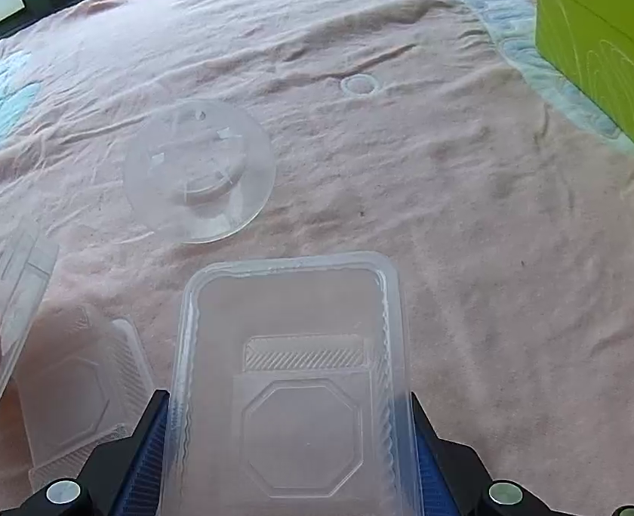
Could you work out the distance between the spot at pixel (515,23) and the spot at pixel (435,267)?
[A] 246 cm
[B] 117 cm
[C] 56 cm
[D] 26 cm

[D] 26 cm

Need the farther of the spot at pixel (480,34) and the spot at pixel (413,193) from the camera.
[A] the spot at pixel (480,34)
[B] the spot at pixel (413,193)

[A] the spot at pixel (480,34)

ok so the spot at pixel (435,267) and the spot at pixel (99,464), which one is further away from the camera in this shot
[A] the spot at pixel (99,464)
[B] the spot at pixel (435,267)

[B] the spot at pixel (435,267)

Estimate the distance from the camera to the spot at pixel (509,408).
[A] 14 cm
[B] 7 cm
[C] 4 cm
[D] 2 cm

[A] 14 cm

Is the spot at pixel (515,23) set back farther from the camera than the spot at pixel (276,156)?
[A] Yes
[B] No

[A] Yes

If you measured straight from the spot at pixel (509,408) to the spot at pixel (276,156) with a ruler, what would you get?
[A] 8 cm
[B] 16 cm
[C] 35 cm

[B] 16 cm

